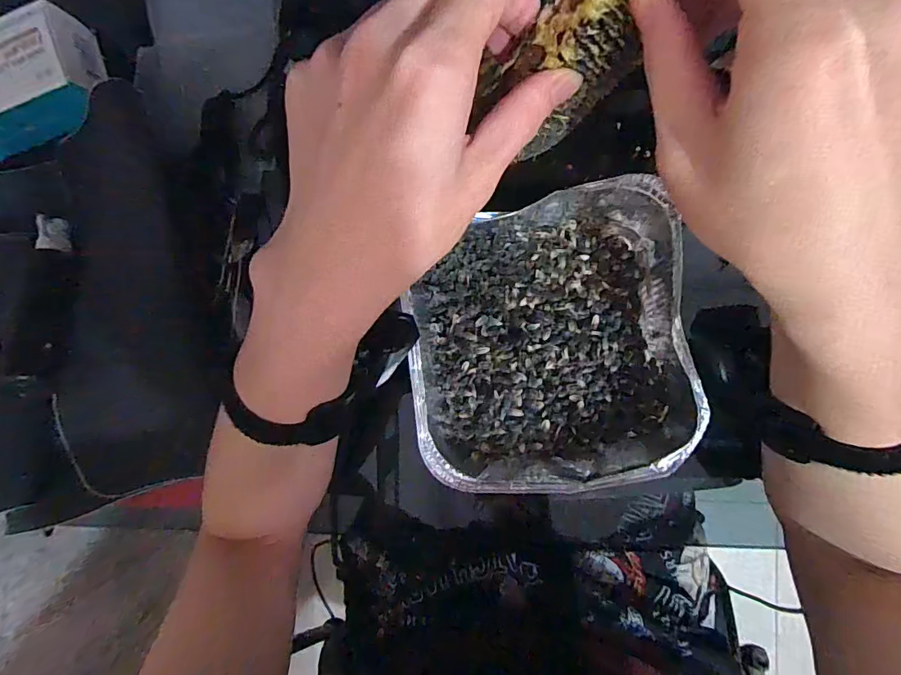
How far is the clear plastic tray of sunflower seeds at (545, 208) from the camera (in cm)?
33.0
